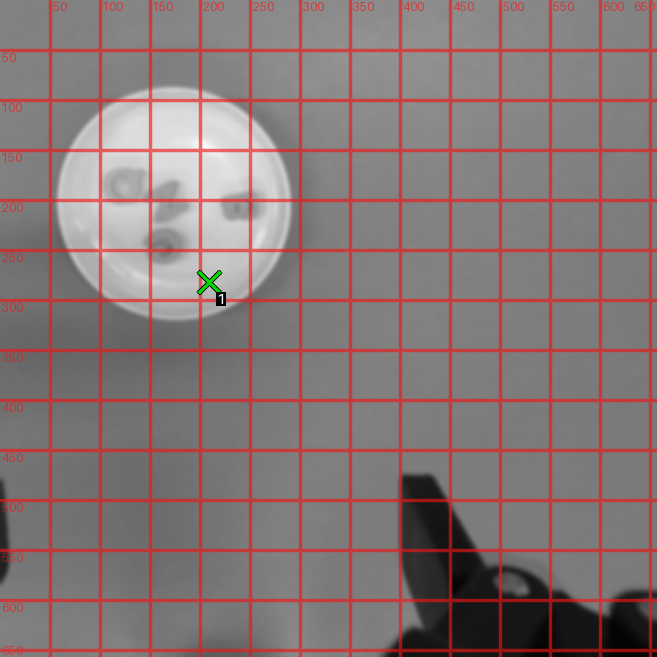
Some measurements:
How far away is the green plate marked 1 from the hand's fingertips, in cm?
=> 43.0
